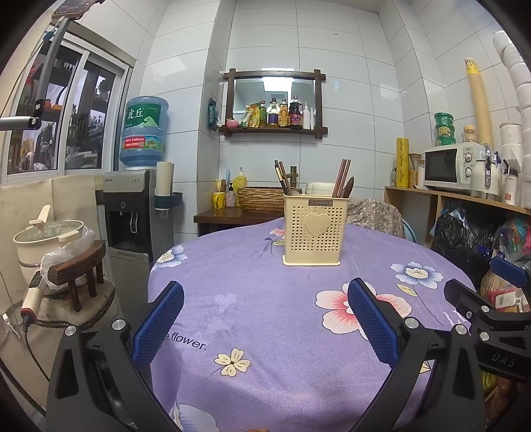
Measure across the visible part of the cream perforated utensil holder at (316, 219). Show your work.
Physical size ≈ 13.3 cm
Edge pixels: (284, 230), (344, 231)
Size in the image = √((344 - 284)² + (231 - 230)²) = 60 px
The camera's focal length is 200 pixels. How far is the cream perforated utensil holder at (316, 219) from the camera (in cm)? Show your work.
Distance from the camera = focal length · physical size / size in the image = 200 · 13.3 / 60 = 44.3 cm
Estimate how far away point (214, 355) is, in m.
0.188
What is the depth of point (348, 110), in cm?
129.3
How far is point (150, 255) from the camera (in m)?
0.904
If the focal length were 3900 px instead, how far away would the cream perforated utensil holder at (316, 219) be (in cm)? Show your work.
Distance from the camera = focal length · physical size / size in the image = 3900 · 13.3 / 60 = 864.5 cm
